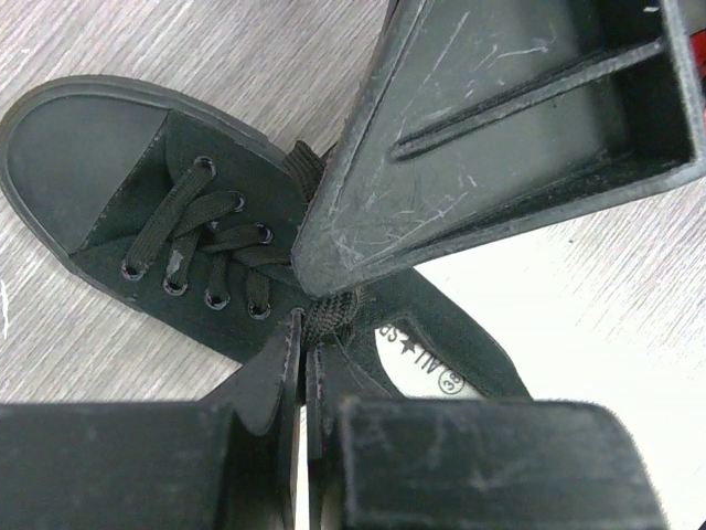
[request] Taking the surface at <131, 477> as the closer one, how much farther is the surface at <498, 352>? Answer in a sentence.
[reply] From the camera, the surface at <498, 352> is more distant than the surface at <131, 477> by 18.9 centimeters.
[request] What's the camera depth reading for the surface at <174, 222>? Answer in a sentence.
[reply] The surface at <174, 222> lies at roughly 16.9 centimeters from the camera.
[request] Compare the surface at <60, 133> with the surface at <577, 269>: which one is closer to the camera? Answer in a sentence.
[reply] In the comparison between the surface at <60, 133> and the surface at <577, 269>, the closer to the camera is the surface at <60, 133>.
[request] Depth estimate for the surface at <289, 207>, please. Answer in a sentence.
[reply] Measured from the camera, the surface at <289, 207> is 19.3 centimeters away.
[request] More than 20 centimeters between the camera and the surface at <93, 151>? Write 1 for yes and 0 for no.
[reply] 0
[request] How far from the surface at <577, 269> is the surface at <60, 133>? Answer in a sentence.
[reply] A straight line from the surface at <60, 133> to the surface at <577, 269> would be 25.2 centimeters long.
[request] Determine the distance from the surface at <289, 207> to the surface at <498, 352>. Answer in a sentence.
[reply] Taking depth into account, the surface at <289, 207> and the surface at <498, 352> are 11.3 centimeters apart.
